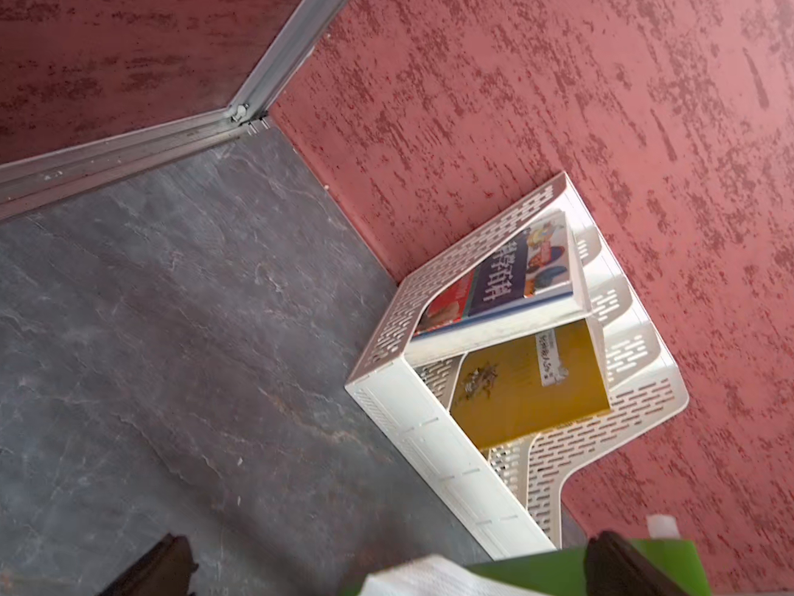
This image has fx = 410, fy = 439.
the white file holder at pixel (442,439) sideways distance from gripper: 6.0 centimetres right.
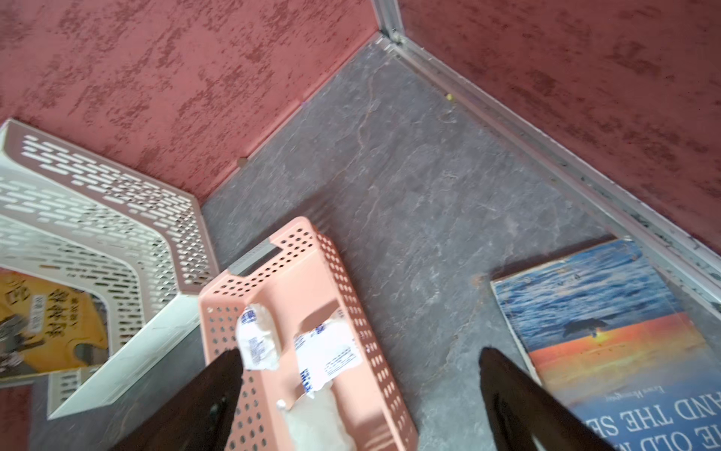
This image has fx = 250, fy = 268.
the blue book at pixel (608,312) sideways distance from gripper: 25.2 centimetres right.
